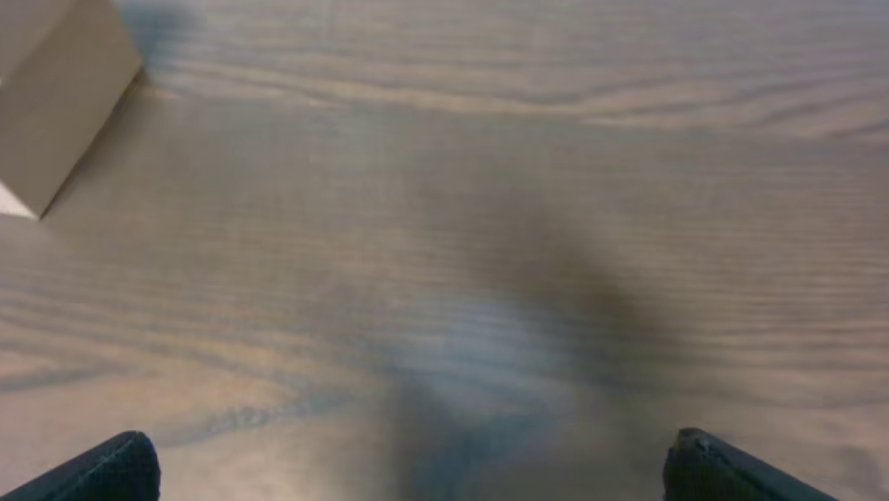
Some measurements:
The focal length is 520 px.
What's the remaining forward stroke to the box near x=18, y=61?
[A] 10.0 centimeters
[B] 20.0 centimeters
B
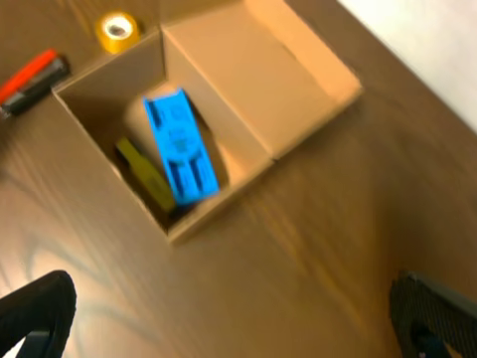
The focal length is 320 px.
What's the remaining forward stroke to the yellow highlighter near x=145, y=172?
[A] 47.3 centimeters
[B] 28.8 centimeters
B
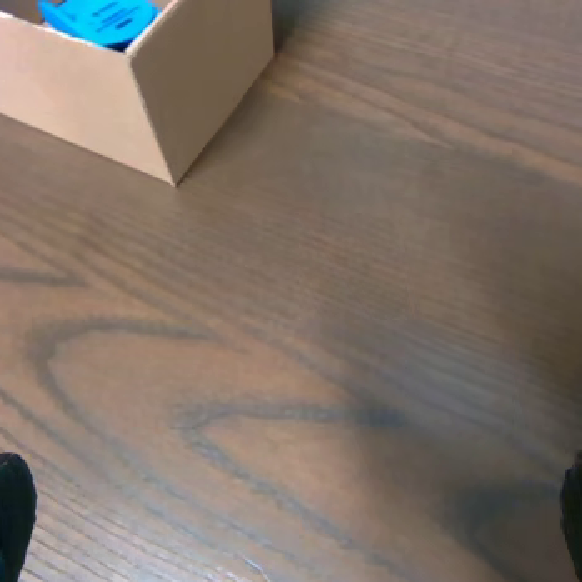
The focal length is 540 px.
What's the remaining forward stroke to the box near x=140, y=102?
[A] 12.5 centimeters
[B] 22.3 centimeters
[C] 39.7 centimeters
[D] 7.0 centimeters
B
